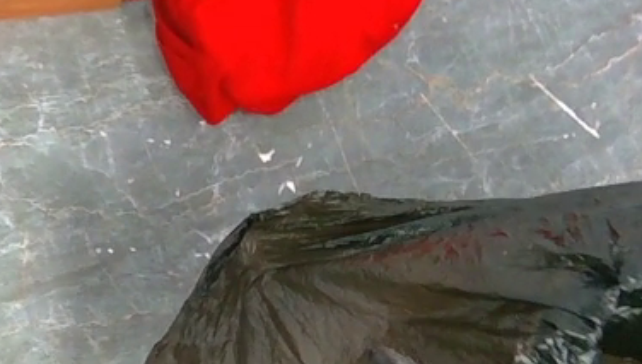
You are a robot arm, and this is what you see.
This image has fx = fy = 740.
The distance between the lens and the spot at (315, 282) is 22.8cm.
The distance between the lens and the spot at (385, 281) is 21.8cm.
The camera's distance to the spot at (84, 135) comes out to 43.9cm.
